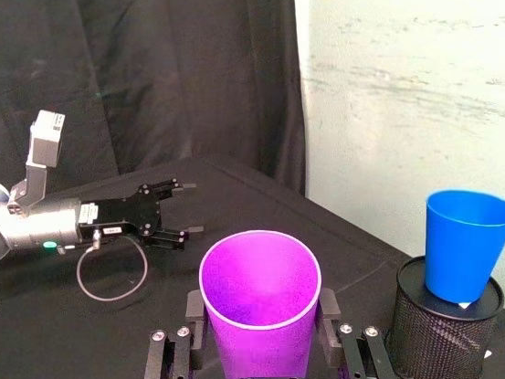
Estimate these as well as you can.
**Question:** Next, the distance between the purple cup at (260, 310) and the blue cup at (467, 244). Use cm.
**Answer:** 18.5 centimetres

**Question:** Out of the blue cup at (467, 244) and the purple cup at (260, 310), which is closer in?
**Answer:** the purple cup

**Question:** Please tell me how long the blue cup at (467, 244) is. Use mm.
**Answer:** 96 millimetres

